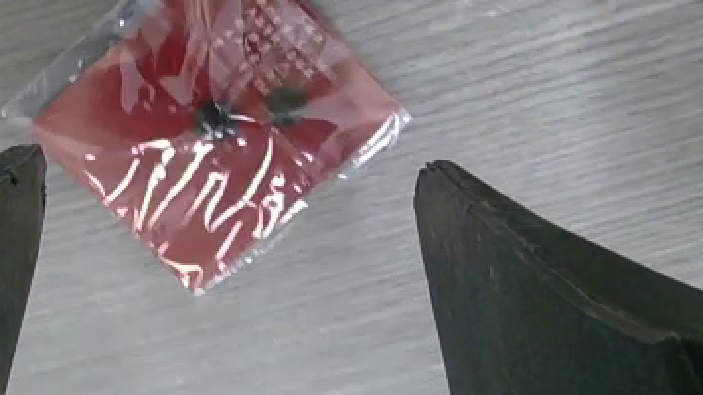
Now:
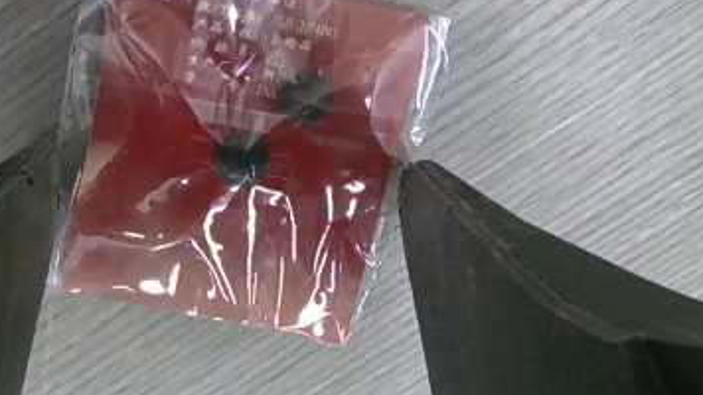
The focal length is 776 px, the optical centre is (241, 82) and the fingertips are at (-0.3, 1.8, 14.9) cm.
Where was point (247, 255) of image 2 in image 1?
[172, 189]
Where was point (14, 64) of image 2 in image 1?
out of view
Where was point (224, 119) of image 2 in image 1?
[226, 85]
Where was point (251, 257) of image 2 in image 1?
[175, 193]
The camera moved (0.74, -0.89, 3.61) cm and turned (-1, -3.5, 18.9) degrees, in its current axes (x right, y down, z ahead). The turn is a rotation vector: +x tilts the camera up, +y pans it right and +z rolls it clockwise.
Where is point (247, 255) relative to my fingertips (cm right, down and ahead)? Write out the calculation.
Same point in image 1: (172, 189)
Lens distortion: small
Without the rotation = (172, 189) rotated by (1, 3.5, -18.9) degrees = (255, 184)
Shift in y = 184 - 255 = -71 px
Pixels from centre = 184 - 82 = 102 px
Depth = (focal length · move down - pixels from centre · move ahead) / shift = (776 · (-0.89) - 102 · 3.61) / (-71) = (-690.64 - 368.22) / (-71) = -1058.86 / (-71) = 14.9 cm
Right of the camera = (x - centre x) · depth / focal length = (247 - 241) · 14.9 / 776 = 0.1 cm
Down from the camera = (y - centre y) · depth / focal length = (255 - 82) · 14.9 / 776 = 3.3 cm
Offset = (right, down, depth) - fingertips = (0.1, 3.3, 14.9) - (-0.3, 1.8, 14.9) = (0.4, 1.5, 0.0) cm
Between the fingers? yes
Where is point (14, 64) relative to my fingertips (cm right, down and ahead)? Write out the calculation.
Same point in image 1: out of view, so can't triangulate
Depth ≈ 14.6 cm
Right of the camera = (x - centre x) · depth / focal length = (14 - 241) · 14.6 / 776 = -4.3 cm
Down from the camera = (y - centre y) · depth / focal length = (64 - 82) · 14.6 / 776 = -0.3 cm
Offset = (right, down, depth) - fingertips = (-4.3, -0.3, 14.6) - (-0.3, 1.8, 14.9) = (-4.0, -2.1, -0.3) cm
Between the fingers? maybe
